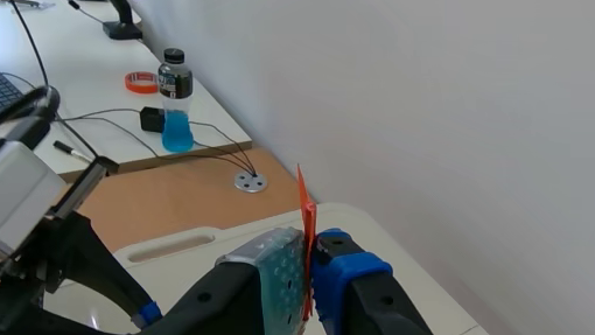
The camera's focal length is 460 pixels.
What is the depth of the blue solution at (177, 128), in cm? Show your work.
True size ≈ 9.1 cm
Opposite edges: (177, 111), (177, 152)
Size in the image = 152 - 111 = 41 px
Distance from the camera = focal length · true size / size in the image = 460 · 9.1 / 41 = 102.1 cm
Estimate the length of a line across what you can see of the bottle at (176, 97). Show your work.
True size ≈ 22.9 cm
Opposite edges: (176, 48), (176, 152)
Size in the image = 152 - 48 = 104 px
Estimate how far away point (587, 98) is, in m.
0.52
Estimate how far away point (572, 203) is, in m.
0.57
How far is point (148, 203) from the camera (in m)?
0.91
